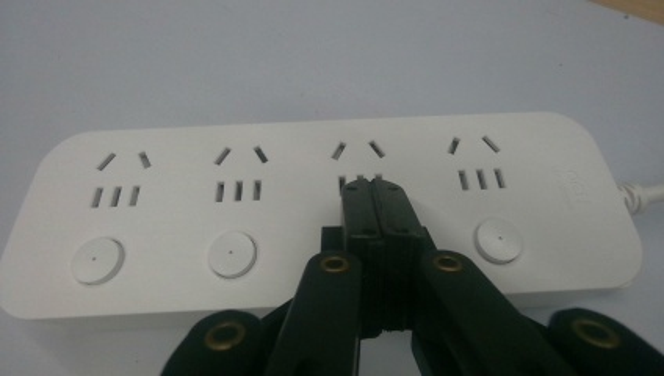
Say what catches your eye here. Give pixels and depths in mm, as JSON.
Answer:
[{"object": "power strip", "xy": [235, 195], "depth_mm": 114}]

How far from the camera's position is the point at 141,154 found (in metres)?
0.122

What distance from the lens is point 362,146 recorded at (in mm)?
121

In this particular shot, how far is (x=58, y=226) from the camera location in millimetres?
109

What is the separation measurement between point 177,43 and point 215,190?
0.120 metres

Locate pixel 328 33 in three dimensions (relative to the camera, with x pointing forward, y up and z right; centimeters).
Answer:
(18.9, 8.7, -0.1)

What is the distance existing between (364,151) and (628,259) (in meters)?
0.088

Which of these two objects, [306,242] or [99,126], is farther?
[99,126]

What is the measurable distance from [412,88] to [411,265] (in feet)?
0.394

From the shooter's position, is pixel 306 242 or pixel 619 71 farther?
pixel 619 71

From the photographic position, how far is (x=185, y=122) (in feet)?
0.539

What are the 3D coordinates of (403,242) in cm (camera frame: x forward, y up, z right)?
(7.5, -1.2, 1.6)

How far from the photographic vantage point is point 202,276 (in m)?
0.102

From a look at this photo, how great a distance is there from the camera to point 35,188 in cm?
11.5

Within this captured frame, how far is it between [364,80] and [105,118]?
5.13 inches

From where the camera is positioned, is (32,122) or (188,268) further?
(32,122)

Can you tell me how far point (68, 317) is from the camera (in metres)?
0.098

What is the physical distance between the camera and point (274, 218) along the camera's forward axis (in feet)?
0.359
